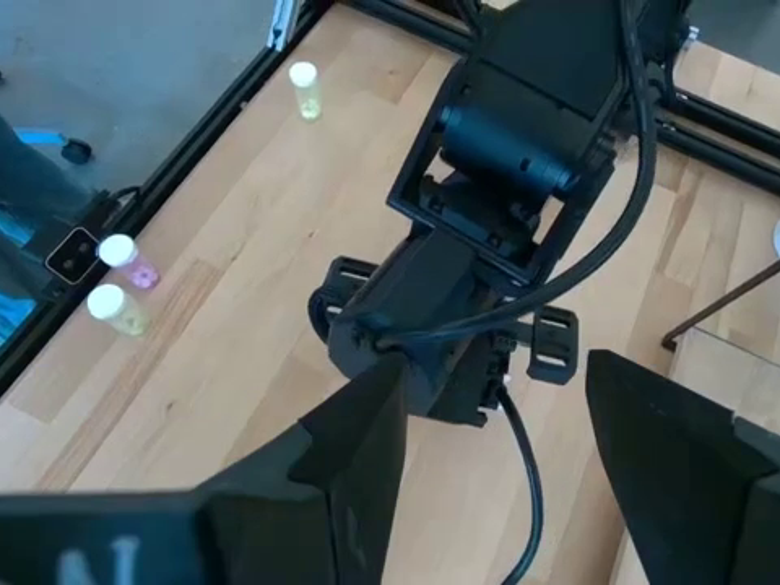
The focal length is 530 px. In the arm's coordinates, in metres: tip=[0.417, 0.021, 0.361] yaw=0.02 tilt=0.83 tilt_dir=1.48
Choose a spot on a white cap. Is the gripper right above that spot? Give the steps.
White cap: pixel (117, 251)
Spot straight below the gripper: (415, 504)
Error right in the image: about -0.257 m
Error up in the image: about 0.185 m
Image right, in the arm's axes = (cos(yaw), sin(yaw)) = (cos(0.02), sin(0.02)) = (1.000, 0.020)
Image up, in the arm's axes = (-sin(yaw), cos(yaw)) = (-0.020, 1.000)
Move = error right * image right + error up * image up = -0.257 * (1.000, 0.020) + 0.185 * (-0.020, 1.000) = (-0.261, 0.180) m
Goal = tip + move = (0.417, 0.021) + (-0.261, 0.180) = (0.156, 0.201) m
Length of the move = sqrt((-0.261)^2 + 0.180^2) = 0.317 m
Lined up (within 0.02 m)? 0.317 >= 0.02, so no
